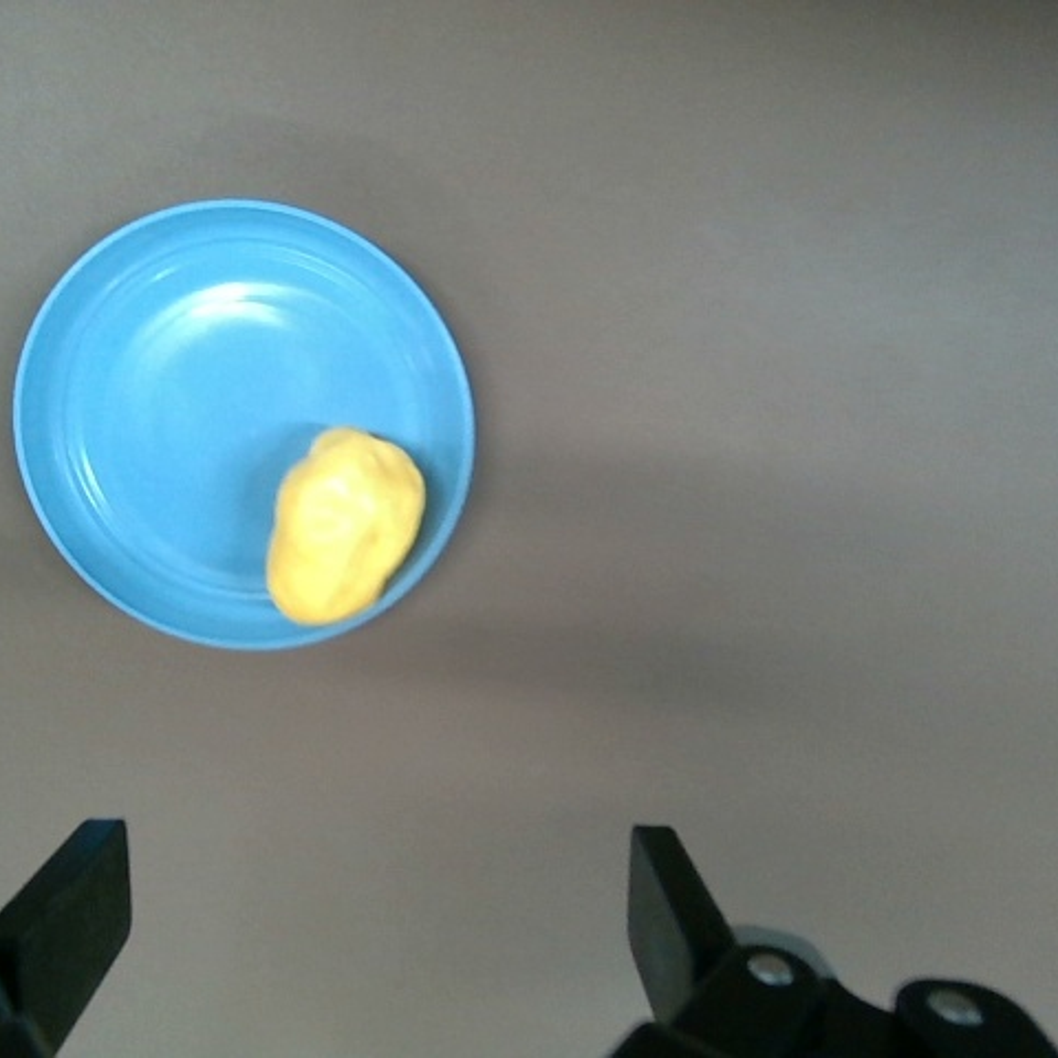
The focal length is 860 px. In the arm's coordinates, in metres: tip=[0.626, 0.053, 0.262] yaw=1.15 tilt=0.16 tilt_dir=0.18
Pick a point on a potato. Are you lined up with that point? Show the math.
Potato: pixel (347, 521)
Going straight down, the gripper lands at: (370, 555)
Offset right in the image ≈ -0.009 m
Offset up in the image ≈ 0.017 m
Image right, in the arm's axes = (cos(yaw), sin(yaw)) = (cos(1.15), sin(1.15)) = (0.408, 0.913)
Image up, in the arm's axes = (-sin(yaw), cos(yaw)) = (-0.913, 0.408)
Move = offset right * image right + offset up * image up = -0.009 * (0.408, 0.913) + 0.017 * (-0.913, 0.408) = (-0.019, -0.001) m
New position = tip + move = (0.626, 0.053) + (-0.019, -0.001) = (0.607, 0.052) m
Length of the move = sqrt((-0.019)^2 + (-0.001)^2) = 0.019 m
Lined up (within 0.02 m)? 0.019 < 0.02, so yes
